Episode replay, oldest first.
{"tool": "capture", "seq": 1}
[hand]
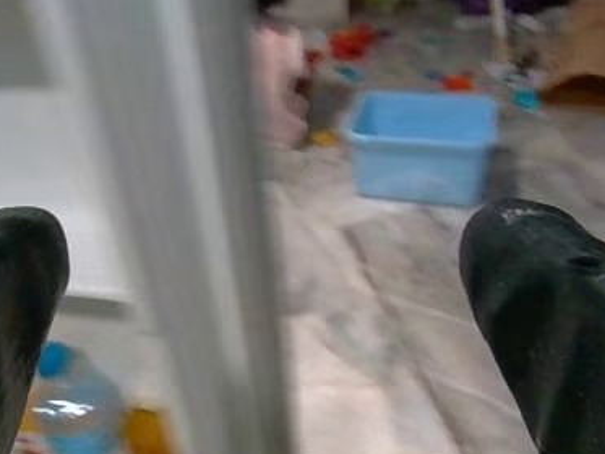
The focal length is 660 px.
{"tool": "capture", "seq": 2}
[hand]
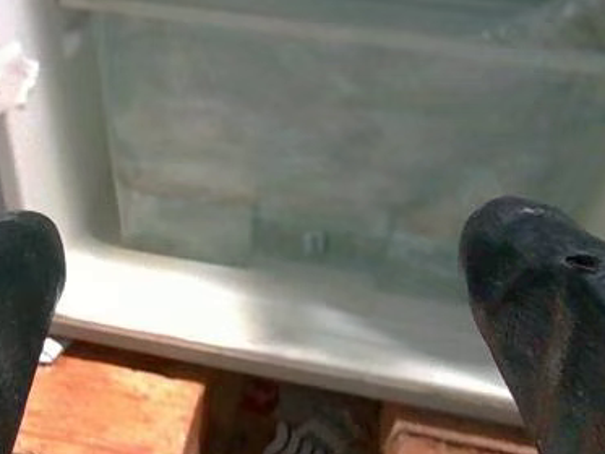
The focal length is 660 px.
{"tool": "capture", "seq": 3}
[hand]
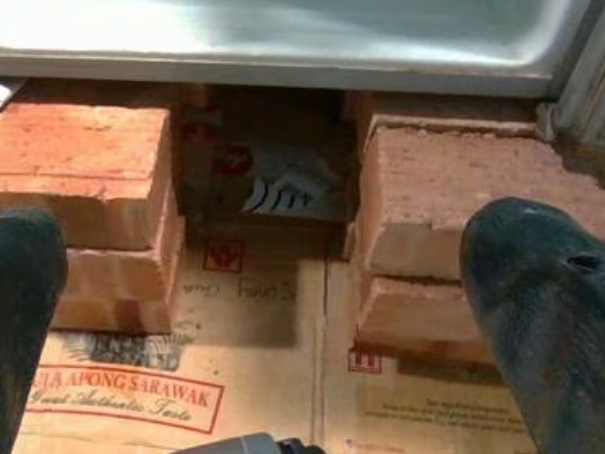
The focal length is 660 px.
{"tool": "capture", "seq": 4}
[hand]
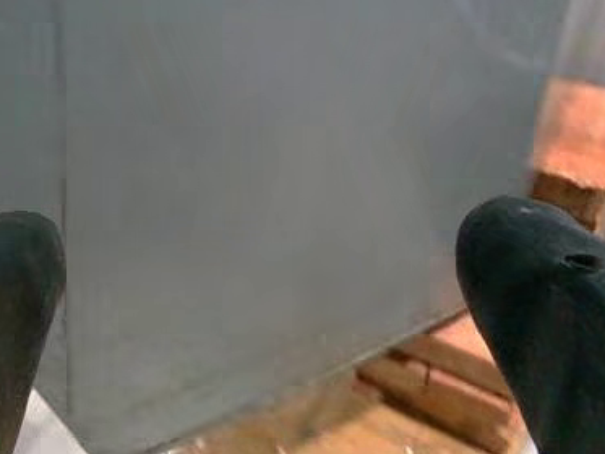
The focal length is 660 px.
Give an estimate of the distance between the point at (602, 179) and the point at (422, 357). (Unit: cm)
32.3

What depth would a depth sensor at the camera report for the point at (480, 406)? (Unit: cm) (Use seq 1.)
107.1

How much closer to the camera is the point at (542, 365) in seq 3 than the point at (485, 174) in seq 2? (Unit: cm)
39.5

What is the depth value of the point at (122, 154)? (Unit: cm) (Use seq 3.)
45.8

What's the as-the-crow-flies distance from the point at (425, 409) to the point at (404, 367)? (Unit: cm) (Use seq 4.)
8.5

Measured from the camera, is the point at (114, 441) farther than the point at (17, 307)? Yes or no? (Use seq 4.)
Yes

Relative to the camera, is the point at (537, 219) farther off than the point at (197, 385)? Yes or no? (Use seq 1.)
No

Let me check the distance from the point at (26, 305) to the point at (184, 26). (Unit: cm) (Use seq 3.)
42.0

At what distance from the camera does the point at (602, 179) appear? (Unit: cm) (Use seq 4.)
86.3

